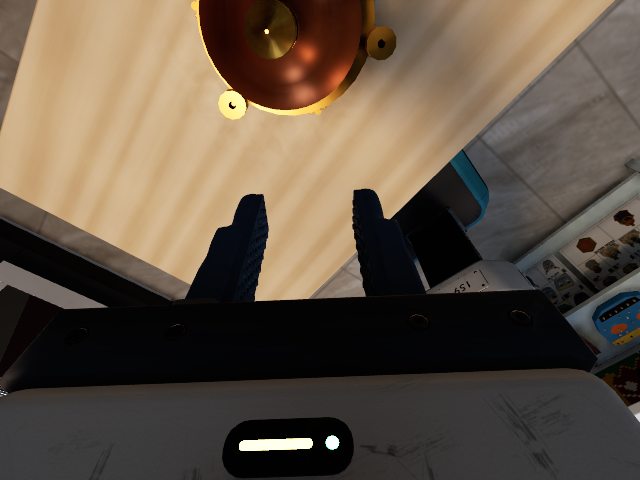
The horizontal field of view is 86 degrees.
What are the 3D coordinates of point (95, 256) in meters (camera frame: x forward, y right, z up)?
(1.589, -1.036, -0.076)

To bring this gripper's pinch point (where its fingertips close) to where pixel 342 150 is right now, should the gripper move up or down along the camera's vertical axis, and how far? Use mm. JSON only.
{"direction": "up", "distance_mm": 108}

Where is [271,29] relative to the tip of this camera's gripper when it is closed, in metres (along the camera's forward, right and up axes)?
(0.009, -0.019, 0.091)

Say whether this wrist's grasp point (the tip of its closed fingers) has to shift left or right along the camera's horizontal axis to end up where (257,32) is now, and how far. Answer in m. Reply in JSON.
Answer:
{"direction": "left", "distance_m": 0.028}

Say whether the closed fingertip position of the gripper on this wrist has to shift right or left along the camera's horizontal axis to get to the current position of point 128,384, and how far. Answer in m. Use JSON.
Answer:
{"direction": "left", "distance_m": 0.031}

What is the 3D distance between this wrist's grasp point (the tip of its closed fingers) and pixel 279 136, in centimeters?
32.3

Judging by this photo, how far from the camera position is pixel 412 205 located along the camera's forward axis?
115.9 cm

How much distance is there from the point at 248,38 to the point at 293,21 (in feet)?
0.084

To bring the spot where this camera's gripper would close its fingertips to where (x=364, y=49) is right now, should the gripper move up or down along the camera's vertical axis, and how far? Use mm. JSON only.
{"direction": "up", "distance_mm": 152}

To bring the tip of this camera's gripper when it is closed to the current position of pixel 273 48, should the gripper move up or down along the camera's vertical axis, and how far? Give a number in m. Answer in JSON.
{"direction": "up", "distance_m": 0.088}

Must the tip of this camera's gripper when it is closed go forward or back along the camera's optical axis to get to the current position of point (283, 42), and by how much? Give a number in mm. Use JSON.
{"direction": "forward", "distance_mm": 20}

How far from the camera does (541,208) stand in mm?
1479

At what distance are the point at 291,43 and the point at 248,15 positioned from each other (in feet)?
0.082

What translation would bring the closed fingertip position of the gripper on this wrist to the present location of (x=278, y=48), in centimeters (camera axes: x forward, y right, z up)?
(2.2, -1.7, 8.9)

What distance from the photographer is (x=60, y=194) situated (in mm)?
500

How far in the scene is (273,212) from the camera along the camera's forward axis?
521 millimetres

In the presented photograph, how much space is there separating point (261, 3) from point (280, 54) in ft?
0.080

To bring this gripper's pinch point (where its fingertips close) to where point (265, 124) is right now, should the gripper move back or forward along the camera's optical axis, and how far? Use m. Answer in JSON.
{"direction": "forward", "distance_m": 0.286}

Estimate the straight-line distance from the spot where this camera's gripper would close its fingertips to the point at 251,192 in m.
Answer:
0.356

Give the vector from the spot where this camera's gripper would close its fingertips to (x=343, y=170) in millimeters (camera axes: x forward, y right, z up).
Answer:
(322, 38, 84)
